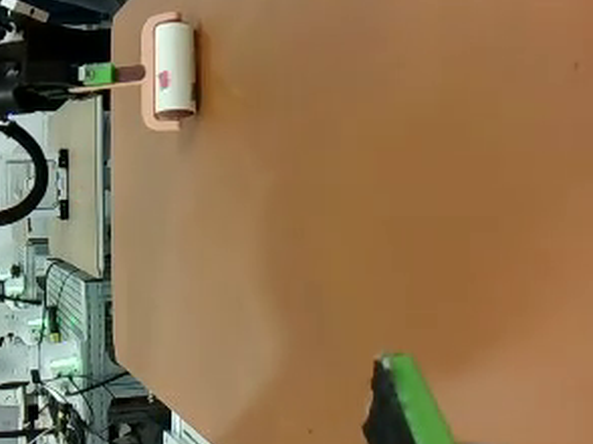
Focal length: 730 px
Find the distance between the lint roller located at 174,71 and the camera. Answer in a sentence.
The camera sees the lint roller located at 174,71 at a depth of 31.0 inches.
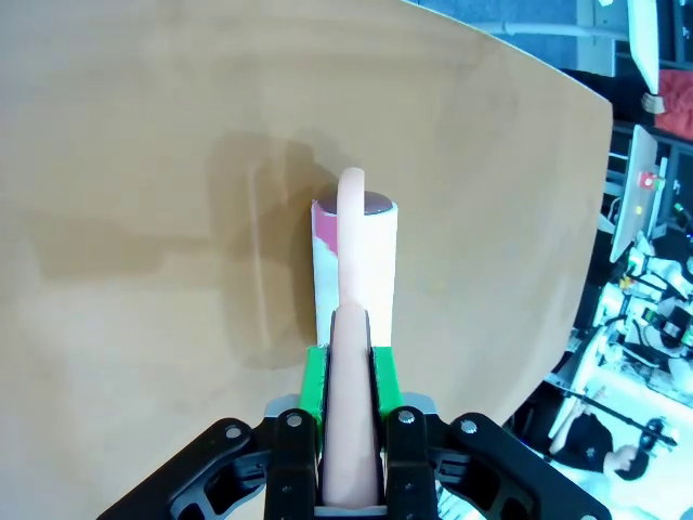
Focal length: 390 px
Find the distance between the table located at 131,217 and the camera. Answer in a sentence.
The camera sees the table located at 131,217 at a depth of 5.8 inches.
